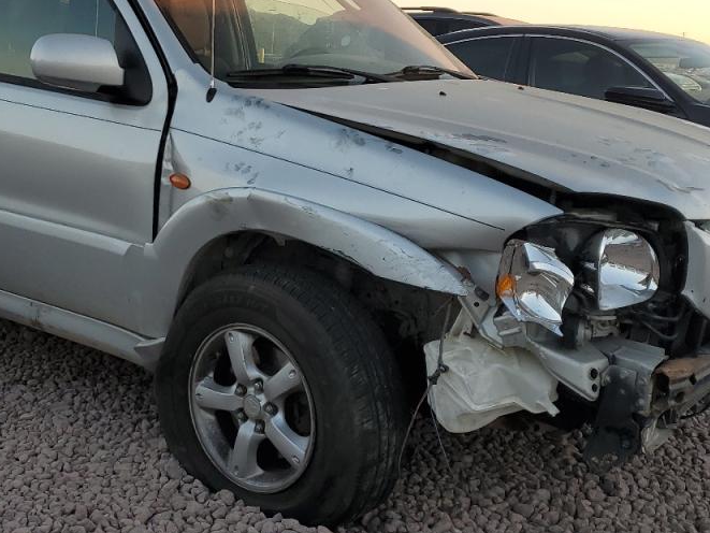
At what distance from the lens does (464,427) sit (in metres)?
3.07

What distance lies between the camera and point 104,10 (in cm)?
368

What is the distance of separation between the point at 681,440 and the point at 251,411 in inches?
74.2

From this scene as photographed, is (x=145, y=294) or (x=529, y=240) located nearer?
(x=529, y=240)

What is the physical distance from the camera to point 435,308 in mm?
3236

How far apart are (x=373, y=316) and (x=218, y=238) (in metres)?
0.54

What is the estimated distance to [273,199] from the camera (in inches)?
126

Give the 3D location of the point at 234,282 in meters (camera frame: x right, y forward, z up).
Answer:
(-0.36, 3.30, -0.05)

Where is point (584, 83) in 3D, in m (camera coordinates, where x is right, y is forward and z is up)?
(1.48, 7.33, 1.19)

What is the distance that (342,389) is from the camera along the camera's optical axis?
10.2ft

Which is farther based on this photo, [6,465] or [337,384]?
[6,465]

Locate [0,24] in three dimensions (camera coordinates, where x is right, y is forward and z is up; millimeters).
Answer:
(-1314, 3949, 902)

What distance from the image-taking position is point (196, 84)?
346 centimetres

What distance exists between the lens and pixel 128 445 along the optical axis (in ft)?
12.8

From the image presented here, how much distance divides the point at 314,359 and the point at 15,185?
1392 mm

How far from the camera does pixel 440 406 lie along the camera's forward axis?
308 cm

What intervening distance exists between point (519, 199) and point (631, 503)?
1.36 metres

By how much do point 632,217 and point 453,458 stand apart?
1.26 m

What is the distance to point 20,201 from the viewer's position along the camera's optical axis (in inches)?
150

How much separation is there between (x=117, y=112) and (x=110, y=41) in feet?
0.76

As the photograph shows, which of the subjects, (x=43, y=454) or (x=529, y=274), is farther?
(x=43, y=454)
